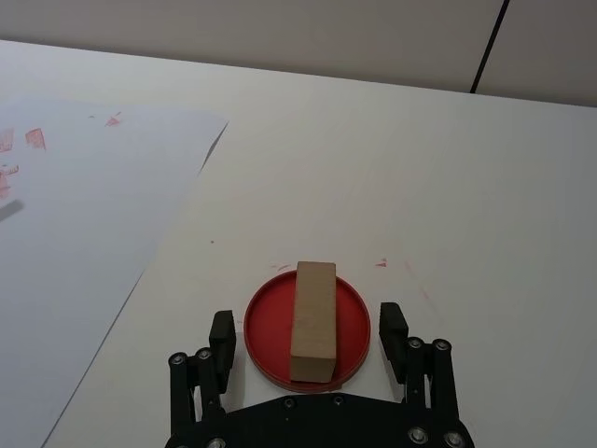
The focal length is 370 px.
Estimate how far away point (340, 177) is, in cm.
27.6
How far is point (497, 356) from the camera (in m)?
0.186
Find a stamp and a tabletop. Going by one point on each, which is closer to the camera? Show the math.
Stamp: pixel (313, 317), depth ~ 16.6 cm
Tabletop: pixel (448, 167), depth ~ 28.3 cm
Compare the depths: 16.6 < 28.3
Answer: stamp
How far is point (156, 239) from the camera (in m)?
0.235
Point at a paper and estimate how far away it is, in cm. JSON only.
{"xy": [85, 233], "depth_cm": 23.6}
